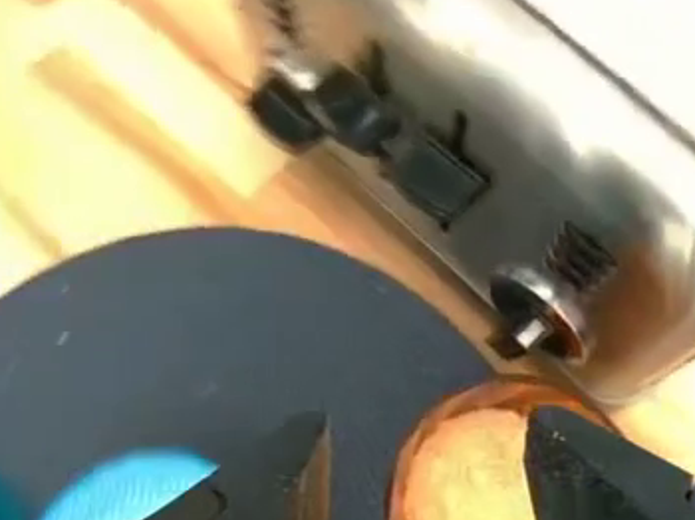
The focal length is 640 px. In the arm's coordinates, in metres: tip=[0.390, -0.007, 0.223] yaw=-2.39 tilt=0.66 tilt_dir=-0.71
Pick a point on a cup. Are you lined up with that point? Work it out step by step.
Cup: pixel (477, 507)
Where the gripper would land if lowered vertically: (433, 470)
Offset right in the image ≈ 0.017 m
Offset up in the image ≈ -0.013 m
Image right, in the arm's axes = (cos(yaw), sin(yaw)) = (cos(-2.39), sin(-2.39)) = (-0.731, -0.683)
Image up, in the arm's axes = (-sin(yaw), cos(yaw)) = (0.683, -0.731)
Move = offset right · image right + offset up · image up = 0.017 · (-0.731, -0.683) + (-0.013) · (0.683, -0.731) = (-0.021, -0.002) m
Target = tip + move = (0.390, -0.007) + (-0.021, -0.002) = (0.369, -0.009) m
Distance to move = √((-0.021)² + (-0.002)²) = 0.021 m
Lined up (within 0.02 m)? 0.021 ≥ 0.02, so no
